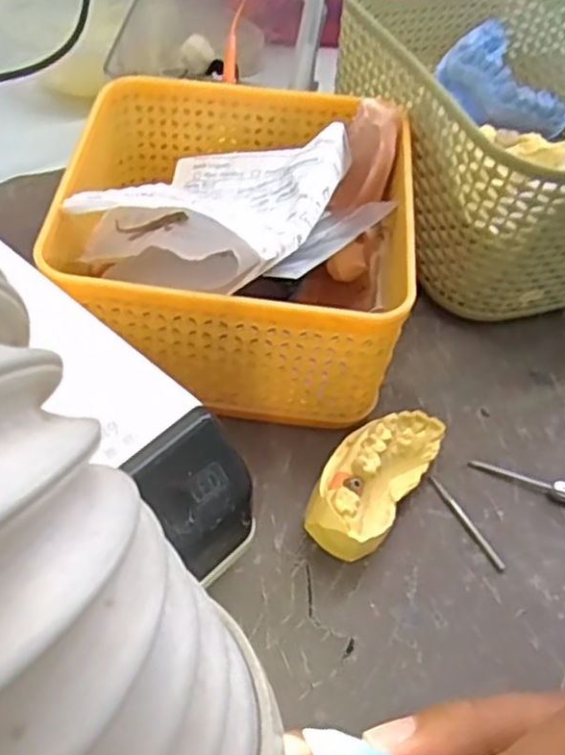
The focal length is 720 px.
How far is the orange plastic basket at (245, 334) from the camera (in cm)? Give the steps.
Opposite edges: (33, 253), (415, 253)
Physical span ≈ 15.5 cm
Span in pixels = 415 - 33 = 382 px
Depth = focal length * physical span / span in pixels = 720 * 15.5 / 382 = 29.2 cm
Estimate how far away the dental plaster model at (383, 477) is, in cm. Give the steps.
Opposite edges: (420, 410), (328, 554)
Physical span ≈ 6.1 cm
Span in pixels = sqrt((420 - 328)^2 + (554 - 410)^2) = 171 px
Depth = focal length * physical span / span in pixels = 720 * 6.1 / 171 = 25.7 cm
